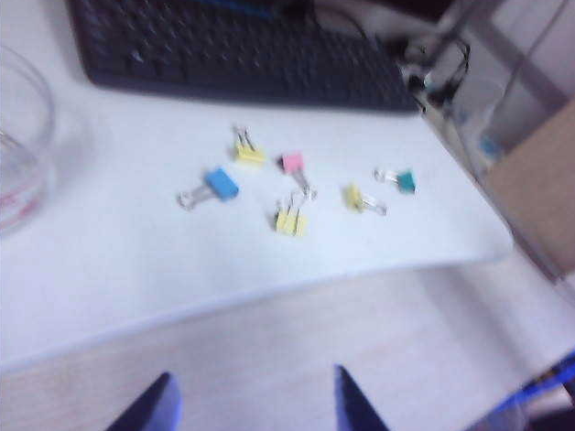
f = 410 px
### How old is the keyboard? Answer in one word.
Unknown

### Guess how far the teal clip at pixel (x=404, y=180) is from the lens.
18.2 inches

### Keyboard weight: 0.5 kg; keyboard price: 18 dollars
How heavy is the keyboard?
0.5 kg

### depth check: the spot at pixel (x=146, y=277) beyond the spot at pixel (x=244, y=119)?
no

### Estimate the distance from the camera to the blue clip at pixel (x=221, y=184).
12.8 inches

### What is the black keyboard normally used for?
Typing on a computer

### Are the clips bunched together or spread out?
The clips are spread out on the white surface.

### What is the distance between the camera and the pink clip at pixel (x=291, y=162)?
15.2 inches

